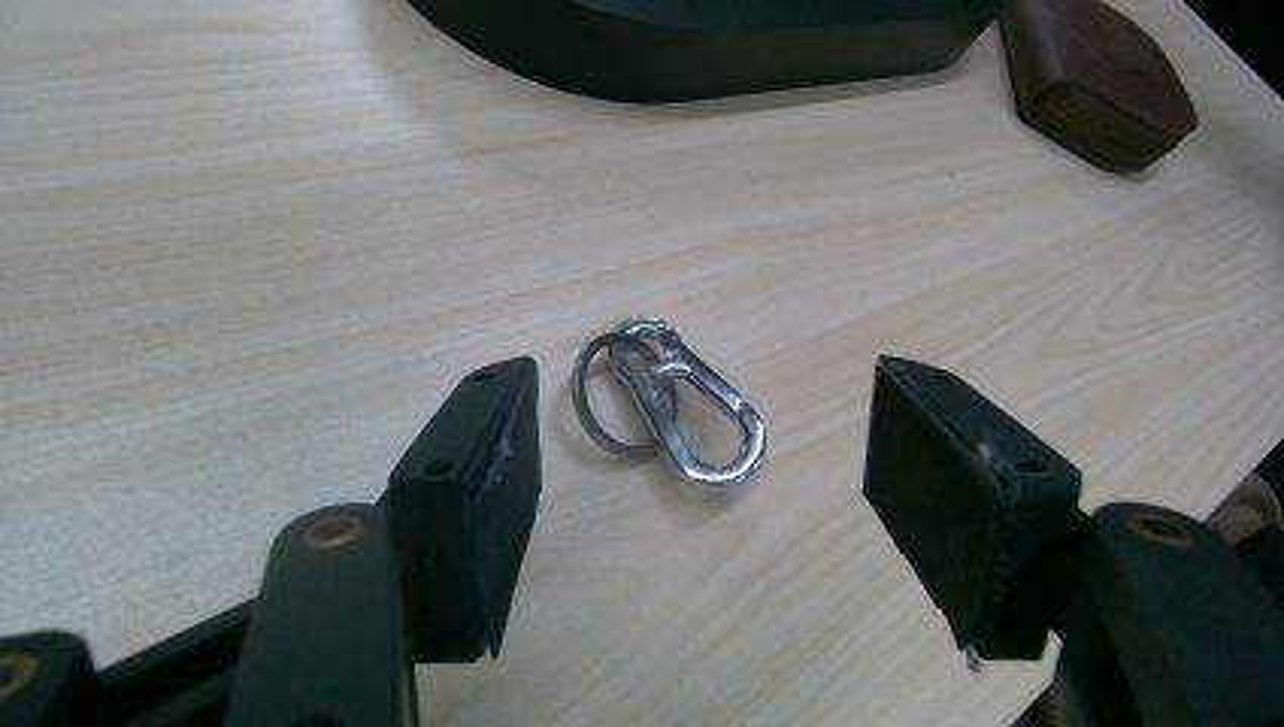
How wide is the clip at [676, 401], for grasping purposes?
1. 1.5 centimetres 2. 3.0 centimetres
2
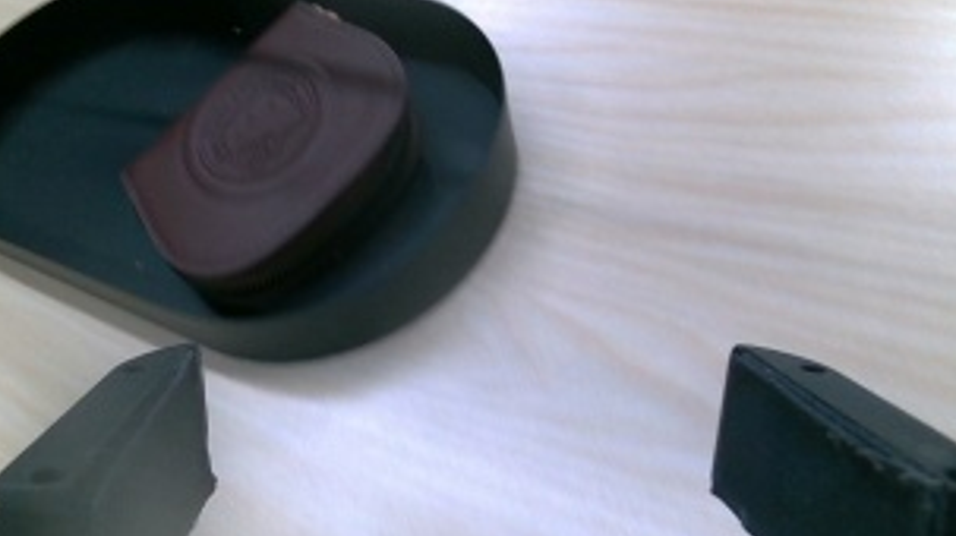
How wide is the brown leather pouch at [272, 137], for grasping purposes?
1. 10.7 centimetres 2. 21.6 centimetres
1
